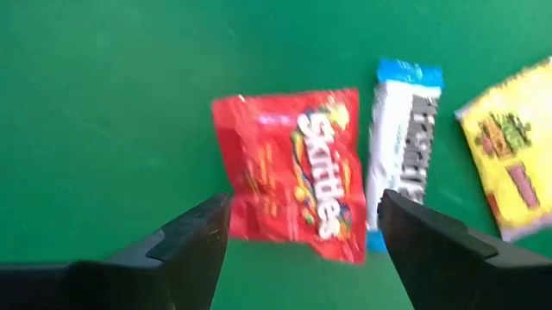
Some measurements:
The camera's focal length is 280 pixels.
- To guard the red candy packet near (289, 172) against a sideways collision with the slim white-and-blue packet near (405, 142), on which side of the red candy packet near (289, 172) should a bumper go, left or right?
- Right
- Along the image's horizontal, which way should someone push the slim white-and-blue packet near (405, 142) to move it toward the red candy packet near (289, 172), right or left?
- Left
